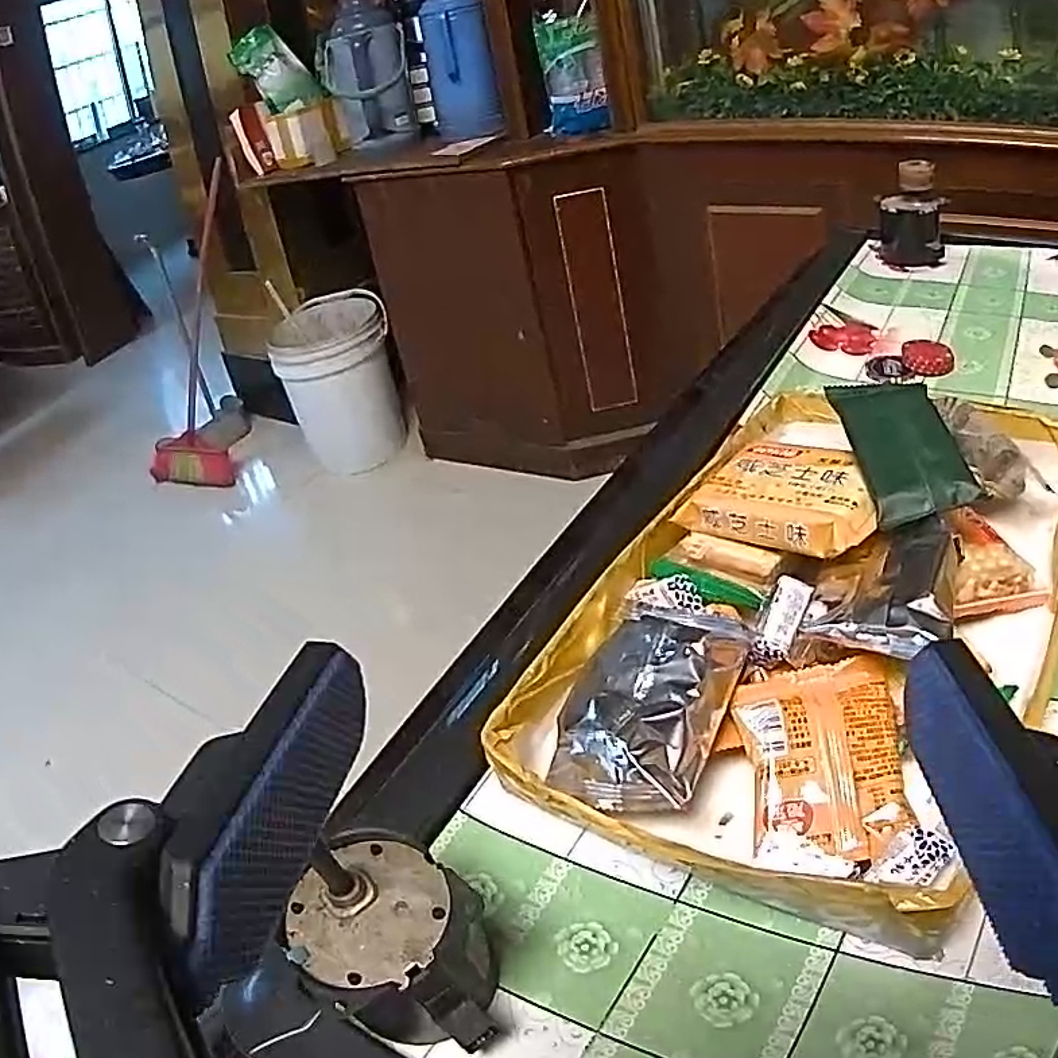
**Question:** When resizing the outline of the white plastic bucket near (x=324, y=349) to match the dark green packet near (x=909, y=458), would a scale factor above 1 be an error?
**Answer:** yes

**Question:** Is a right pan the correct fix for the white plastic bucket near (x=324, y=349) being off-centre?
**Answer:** no

